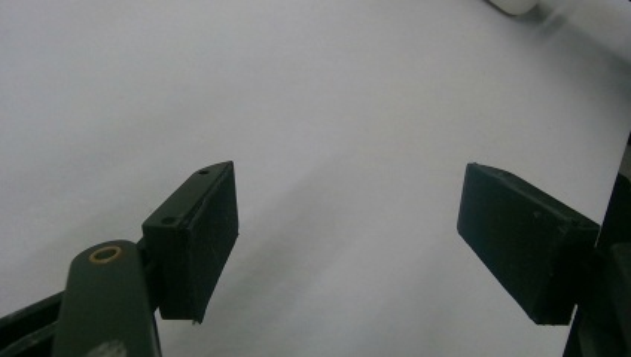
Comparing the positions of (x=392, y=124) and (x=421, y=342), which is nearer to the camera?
(x=421, y=342)

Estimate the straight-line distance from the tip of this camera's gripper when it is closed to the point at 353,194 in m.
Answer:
0.064

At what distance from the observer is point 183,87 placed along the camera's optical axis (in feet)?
0.591

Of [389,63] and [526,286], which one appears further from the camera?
[389,63]

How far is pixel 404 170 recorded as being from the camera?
0.627 feet

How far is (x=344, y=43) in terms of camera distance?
23.3cm

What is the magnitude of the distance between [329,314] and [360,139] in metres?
0.101

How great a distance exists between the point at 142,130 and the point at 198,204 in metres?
0.109

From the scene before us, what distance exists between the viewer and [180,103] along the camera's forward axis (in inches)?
6.86

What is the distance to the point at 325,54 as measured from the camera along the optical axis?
22.3cm

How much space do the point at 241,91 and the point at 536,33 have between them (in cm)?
30.2

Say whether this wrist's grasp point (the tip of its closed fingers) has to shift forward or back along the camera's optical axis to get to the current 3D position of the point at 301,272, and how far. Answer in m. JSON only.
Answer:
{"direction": "forward", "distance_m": 0.036}

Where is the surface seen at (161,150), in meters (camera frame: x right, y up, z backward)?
(-0.076, 0.014, -0.158)

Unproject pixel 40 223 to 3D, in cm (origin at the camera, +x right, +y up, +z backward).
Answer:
(-11.2, -1.8, -13.0)

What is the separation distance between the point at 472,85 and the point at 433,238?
14.1 cm

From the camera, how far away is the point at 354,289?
0.150m

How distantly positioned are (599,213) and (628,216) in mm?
27

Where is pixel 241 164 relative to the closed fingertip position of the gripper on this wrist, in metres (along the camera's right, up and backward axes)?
(-0.048, 0.009, -0.054)

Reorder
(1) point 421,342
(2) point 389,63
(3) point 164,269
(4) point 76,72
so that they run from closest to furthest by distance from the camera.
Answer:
(3) point 164,269
(1) point 421,342
(4) point 76,72
(2) point 389,63

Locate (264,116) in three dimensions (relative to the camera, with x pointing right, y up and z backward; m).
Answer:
(-0.029, 0.035, -0.184)

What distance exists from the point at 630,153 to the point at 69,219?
0.376 m

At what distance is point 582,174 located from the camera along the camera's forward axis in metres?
0.231

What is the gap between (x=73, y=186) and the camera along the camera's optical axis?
0.140 m

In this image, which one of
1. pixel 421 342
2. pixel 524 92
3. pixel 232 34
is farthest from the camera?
pixel 524 92

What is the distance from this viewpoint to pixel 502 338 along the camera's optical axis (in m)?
0.157

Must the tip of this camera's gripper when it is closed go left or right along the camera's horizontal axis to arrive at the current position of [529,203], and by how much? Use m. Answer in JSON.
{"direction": "right", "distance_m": 0.041}

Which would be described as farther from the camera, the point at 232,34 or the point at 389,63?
the point at 389,63
